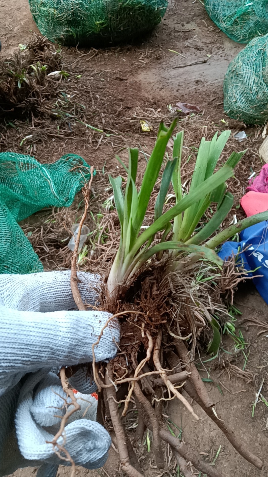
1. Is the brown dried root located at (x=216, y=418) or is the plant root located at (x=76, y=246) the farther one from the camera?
The plant root.
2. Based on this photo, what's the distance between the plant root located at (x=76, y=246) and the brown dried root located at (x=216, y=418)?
0.142 m
